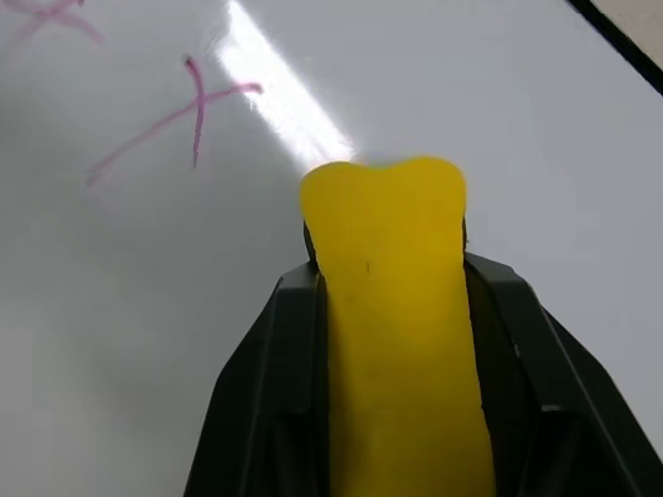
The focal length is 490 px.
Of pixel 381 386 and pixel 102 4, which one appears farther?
pixel 102 4

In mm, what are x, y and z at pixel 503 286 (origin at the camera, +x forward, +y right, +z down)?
(81, 29, 6)

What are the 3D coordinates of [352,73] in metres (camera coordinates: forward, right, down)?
(0.130, 0.006, -0.047)

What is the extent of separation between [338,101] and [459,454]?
0.301 ft

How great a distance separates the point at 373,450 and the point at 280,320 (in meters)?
0.025

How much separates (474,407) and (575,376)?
1.8 centimetres

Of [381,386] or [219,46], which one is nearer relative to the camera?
[381,386]

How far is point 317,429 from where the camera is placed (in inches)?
2.53

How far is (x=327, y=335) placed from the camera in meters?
0.083

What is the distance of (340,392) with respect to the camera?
80mm

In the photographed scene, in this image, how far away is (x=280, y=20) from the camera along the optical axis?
13.2 cm

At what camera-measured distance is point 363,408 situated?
79 mm

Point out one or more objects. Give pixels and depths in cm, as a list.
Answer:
- drawings (200, 99): 13.2 cm
- eraser (393, 305): 8.6 cm

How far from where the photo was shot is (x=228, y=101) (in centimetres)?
13.2

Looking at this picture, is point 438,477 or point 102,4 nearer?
point 438,477

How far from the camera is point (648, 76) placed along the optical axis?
12.3cm

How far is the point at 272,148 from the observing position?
0.428 ft

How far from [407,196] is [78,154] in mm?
93
